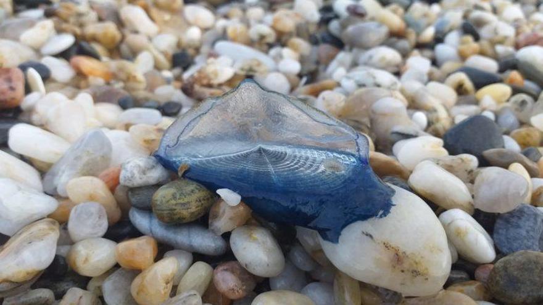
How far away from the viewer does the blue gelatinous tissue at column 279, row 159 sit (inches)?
The camera is separated from the blue gelatinous tissue at column 279, row 159 by 6.6 in.
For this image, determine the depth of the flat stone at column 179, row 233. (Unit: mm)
The range from the camera to the flat stone at column 179, row 233 is 179 mm.
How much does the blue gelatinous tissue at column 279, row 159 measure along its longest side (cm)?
Lengthwise, the blue gelatinous tissue at column 279, row 159 comes in at around 5.3 cm.
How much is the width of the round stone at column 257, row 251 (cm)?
For the round stone at column 257, row 251, the width is 1.0 cm.
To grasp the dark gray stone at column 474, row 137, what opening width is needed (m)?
A grasp on the dark gray stone at column 474, row 137 requires a jaw opening of about 0.017 m.
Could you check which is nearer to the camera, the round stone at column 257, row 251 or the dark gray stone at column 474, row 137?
The nearer to the camera, of the round stone at column 257, row 251 and the dark gray stone at column 474, row 137, is the round stone.
